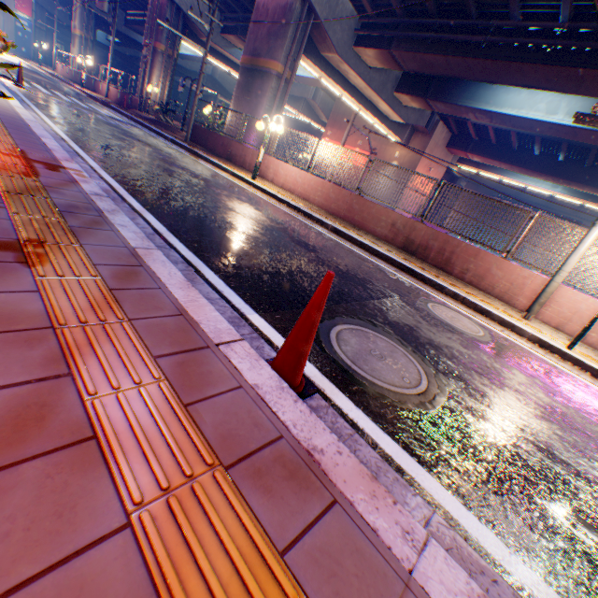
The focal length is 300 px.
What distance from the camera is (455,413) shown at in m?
2.59

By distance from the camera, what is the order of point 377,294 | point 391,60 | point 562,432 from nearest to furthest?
point 562,432
point 377,294
point 391,60

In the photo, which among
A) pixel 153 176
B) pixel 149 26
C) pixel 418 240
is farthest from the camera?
pixel 149 26

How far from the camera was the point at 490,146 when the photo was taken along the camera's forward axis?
1045 inches

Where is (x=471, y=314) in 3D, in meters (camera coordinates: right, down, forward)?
(3.63, 0.32, 6.29)

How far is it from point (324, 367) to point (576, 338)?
610 cm

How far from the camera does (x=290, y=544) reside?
1.02 m

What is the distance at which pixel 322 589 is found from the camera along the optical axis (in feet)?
3.11

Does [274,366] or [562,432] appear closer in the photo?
[274,366]

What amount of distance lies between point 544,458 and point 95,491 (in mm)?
3196

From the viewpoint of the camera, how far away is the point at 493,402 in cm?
307

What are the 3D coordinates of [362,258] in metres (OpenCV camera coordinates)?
(1.52, -0.98, 7.23)

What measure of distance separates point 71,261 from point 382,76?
2324 centimetres

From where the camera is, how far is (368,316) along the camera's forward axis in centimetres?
389

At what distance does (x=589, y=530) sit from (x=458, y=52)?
17611 millimetres

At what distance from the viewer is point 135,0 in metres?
30.4

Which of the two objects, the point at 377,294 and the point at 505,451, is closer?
the point at 505,451

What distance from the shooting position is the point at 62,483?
0.93 meters

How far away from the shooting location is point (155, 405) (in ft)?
4.22

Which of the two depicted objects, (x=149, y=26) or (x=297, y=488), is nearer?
(x=297, y=488)

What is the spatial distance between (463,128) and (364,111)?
436 inches

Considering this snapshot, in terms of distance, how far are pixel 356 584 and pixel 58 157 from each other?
5537mm

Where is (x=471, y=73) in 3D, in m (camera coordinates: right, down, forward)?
(8.12, -10.62, 14.08)
